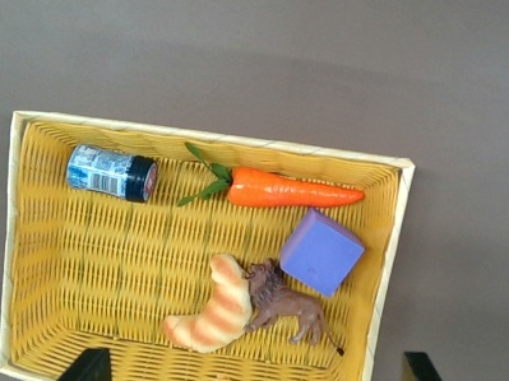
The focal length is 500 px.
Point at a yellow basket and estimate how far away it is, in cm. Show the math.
Position in the image: (37, 297)
Edge pixels: (6, 249), (385, 297)
Size in pixels = √((385 − 6)² + (297 − 249)²) = 382 px
Actual size ≈ 38.3 cm
Depth = focal length × actual size / size in pixels = 500 × 38.3 / 382 = 50.1 cm
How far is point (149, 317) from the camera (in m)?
0.561
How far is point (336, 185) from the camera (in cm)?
53.7
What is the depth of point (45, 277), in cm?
54.3
